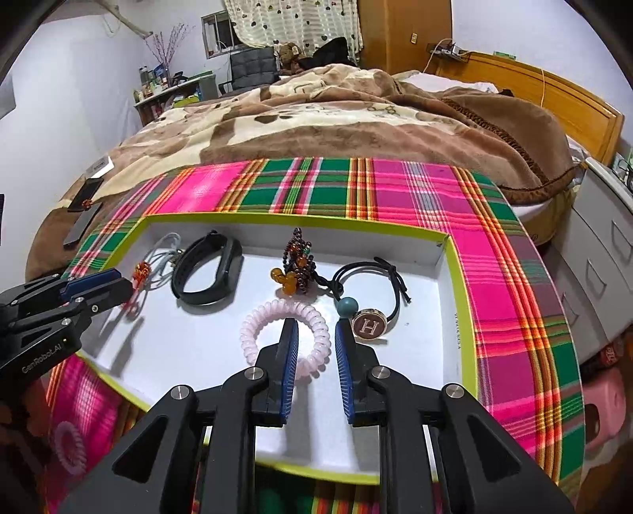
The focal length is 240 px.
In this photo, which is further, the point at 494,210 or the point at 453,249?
the point at 494,210

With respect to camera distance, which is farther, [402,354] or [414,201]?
[414,201]

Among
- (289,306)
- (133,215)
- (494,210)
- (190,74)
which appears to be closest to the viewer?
(289,306)

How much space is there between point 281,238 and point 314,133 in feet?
1.499

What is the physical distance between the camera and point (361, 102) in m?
0.730

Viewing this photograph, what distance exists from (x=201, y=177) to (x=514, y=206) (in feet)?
2.050

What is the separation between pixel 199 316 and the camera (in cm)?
16.0

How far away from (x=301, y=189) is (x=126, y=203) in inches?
11.62

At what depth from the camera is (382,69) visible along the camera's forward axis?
4.508ft

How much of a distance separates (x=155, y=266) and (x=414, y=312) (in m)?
0.228

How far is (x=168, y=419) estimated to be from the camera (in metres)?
0.052

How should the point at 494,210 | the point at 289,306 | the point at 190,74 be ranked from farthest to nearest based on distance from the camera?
the point at 190,74 → the point at 494,210 → the point at 289,306

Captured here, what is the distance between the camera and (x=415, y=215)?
0.722 feet

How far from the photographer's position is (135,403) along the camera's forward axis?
0.088 m

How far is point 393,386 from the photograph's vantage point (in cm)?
7.1

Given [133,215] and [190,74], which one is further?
[190,74]

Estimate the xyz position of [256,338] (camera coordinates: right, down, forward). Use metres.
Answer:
(-0.037, 0.046, 0.146)

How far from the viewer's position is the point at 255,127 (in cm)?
60.5

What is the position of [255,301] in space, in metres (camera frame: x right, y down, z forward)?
(-0.042, 0.025, 0.166)

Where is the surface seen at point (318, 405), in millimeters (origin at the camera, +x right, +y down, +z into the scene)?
(2, 77, 118)

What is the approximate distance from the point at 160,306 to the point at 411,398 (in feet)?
0.618

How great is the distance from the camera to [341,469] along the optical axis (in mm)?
92

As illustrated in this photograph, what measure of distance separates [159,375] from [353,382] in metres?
0.136
